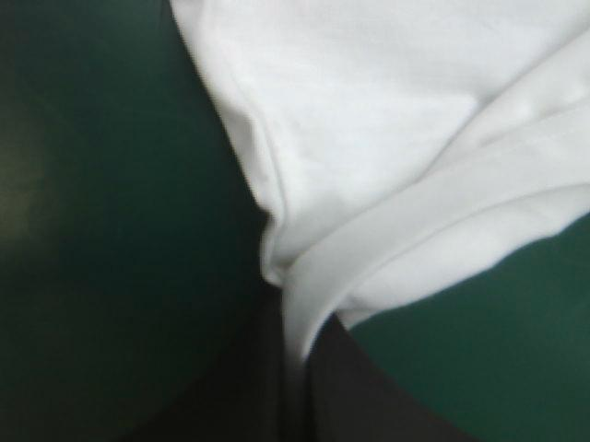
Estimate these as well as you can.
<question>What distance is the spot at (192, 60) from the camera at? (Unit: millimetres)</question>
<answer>Estimated at 102 mm.</answer>
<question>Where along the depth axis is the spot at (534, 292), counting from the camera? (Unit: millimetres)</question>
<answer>Estimated at 142 mm.</answer>
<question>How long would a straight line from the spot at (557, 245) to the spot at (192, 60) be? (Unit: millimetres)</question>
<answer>roughly 118 mm</answer>
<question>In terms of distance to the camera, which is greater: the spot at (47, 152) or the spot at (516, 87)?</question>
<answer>It's the spot at (516, 87).</answer>
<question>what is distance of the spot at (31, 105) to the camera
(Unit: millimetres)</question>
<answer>Depth: 97 mm.</answer>
